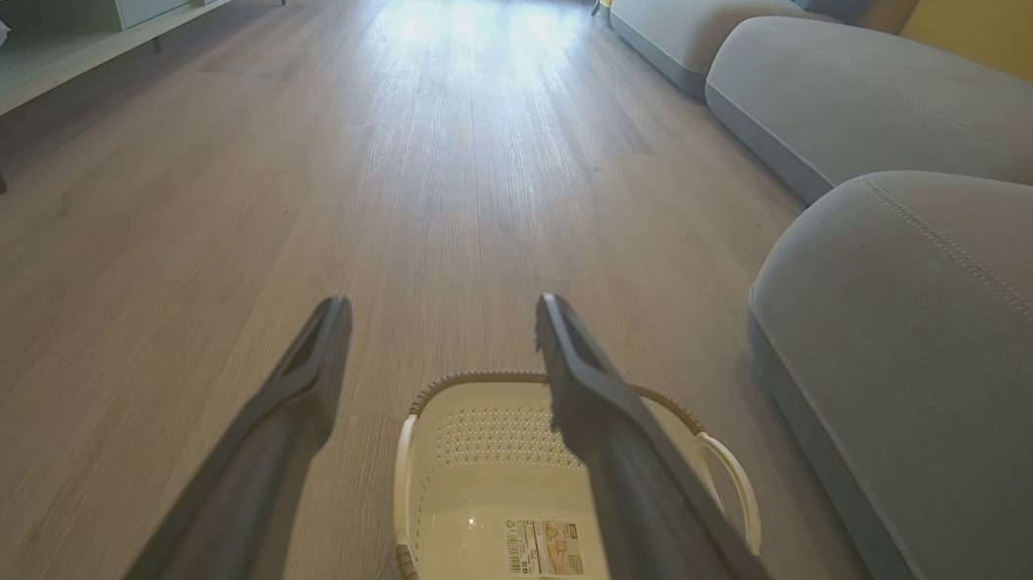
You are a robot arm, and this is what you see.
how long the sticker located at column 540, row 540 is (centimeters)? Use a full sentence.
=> The overall length of the sticker located at column 540, row 540 works out to 8.0 centimeters.
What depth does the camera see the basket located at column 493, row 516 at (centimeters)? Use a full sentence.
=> Relative to the camera, the basket located at column 493, row 516 sits at a depth of 51.9 centimeters.
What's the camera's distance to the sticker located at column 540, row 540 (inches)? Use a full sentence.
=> Measured from the camera, the sticker located at column 540, row 540 is 19.8 inches away.
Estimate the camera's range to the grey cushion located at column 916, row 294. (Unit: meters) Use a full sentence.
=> From where the picture was taken, the grey cushion located at column 916, row 294 is about 0.443 meters away.
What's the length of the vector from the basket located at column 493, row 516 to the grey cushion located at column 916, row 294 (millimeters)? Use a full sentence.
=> The basket located at column 493, row 516 and the grey cushion located at column 916, row 294 sit about 478 millimeters from each other.
